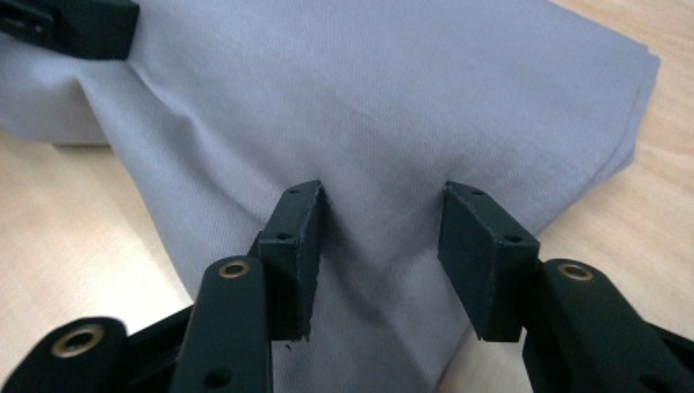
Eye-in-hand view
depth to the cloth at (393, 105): 10.7 centimetres.
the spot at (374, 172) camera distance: 9.7 centimetres.
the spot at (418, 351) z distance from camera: 8.4 centimetres.
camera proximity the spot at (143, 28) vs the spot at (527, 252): The spot at (527, 252).
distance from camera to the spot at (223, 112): 10.4 centimetres.
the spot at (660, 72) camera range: 15.1 centimetres.
